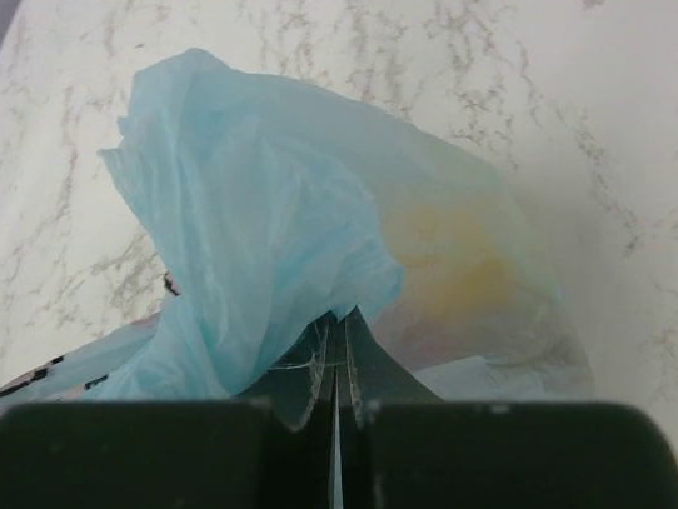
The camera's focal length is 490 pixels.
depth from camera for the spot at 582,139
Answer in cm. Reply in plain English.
30.7 cm or so.

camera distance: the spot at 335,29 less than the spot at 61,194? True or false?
true

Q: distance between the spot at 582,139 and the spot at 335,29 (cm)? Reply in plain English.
I'd say 22.7 cm.

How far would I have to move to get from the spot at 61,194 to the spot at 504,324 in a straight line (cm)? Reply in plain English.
47.8 cm or so.

